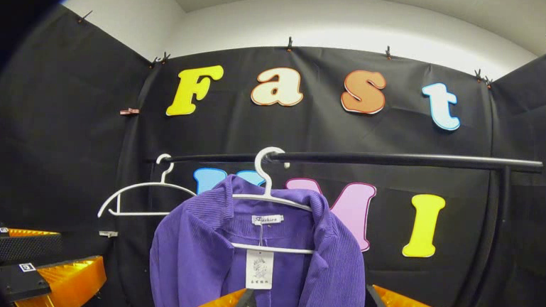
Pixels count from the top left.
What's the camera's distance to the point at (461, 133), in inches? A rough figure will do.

Approximately 30 in.

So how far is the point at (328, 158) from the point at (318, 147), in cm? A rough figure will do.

It's about 55 cm.

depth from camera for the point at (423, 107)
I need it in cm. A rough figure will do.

I'd say 83 cm.

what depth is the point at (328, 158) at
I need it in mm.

I'd say 322 mm.

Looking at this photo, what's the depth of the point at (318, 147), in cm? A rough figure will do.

I'd say 86 cm.

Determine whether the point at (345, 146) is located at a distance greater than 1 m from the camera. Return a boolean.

False

